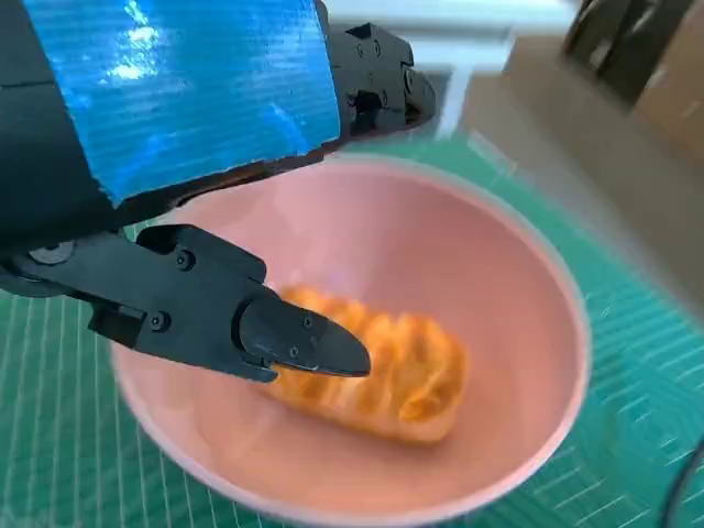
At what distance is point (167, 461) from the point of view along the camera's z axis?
219mm

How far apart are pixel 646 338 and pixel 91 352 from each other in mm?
374

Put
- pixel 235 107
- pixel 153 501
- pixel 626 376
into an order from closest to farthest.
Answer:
pixel 235 107 < pixel 153 501 < pixel 626 376

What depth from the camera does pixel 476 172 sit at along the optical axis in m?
0.46

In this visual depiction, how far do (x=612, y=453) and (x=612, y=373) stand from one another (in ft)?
0.20

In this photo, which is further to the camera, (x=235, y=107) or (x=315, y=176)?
(x=315, y=176)

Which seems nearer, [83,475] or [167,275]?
[167,275]

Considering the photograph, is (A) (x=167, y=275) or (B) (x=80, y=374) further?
(B) (x=80, y=374)

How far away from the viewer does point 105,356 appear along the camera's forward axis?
0.26 m

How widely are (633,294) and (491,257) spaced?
17.7cm

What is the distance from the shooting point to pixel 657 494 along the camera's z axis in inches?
8.93

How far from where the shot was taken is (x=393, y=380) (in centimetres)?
20.6

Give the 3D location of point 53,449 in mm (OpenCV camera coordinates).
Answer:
(-152, 93, 218)

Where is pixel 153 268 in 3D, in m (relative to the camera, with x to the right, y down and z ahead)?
(-0.036, 0.000, 0.079)

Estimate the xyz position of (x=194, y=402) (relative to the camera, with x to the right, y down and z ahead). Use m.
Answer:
(-0.067, 0.058, 0.183)

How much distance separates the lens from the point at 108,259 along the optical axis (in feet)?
0.24

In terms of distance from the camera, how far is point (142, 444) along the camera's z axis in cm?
22.3

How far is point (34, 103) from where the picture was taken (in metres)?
0.05

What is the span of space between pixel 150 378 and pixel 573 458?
8.77 inches

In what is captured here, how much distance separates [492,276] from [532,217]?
0.20 metres

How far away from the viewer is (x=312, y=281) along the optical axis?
27.3 centimetres

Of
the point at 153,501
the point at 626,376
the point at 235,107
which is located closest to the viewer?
the point at 235,107

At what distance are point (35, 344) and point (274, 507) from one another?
222mm
